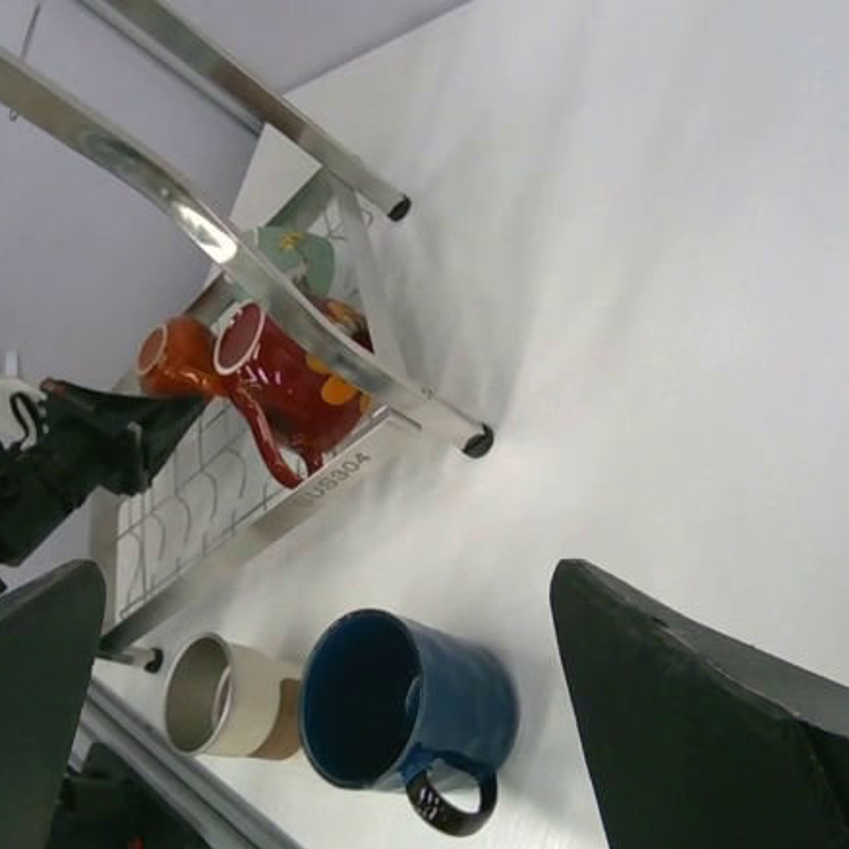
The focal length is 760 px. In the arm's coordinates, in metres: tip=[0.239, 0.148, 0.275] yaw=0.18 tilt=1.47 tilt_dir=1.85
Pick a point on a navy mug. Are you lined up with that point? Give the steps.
Navy mug: pixel (403, 701)
Going straight down, the gripper lands at: (791, 760)
Gap right in the image ≈ -0.198 m
Gap up in the image ≈ 0.060 m
Image right, in the arm's axes = (cos(yaw), sin(yaw)) = (cos(0.18), sin(0.18)) = (0.984, 0.179)
Image up, in the arm's axes = (-sin(yaw), cos(yaw)) = (-0.179, 0.984)
Move = gap right × image right + gap up × image up = -0.198 × (0.984, 0.179) + 0.060 × (-0.179, 0.984) = (-0.206, 0.024) m
Goal = tip + move = (0.239, 0.148) + (-0.206, 0.024) = (0.033, 0.172) m
Length of the move = √((-0.206)² + 0.024²) = 0.207 m
Lined up (within 0.02 m)? 0.207 ≥ 0.02, so no
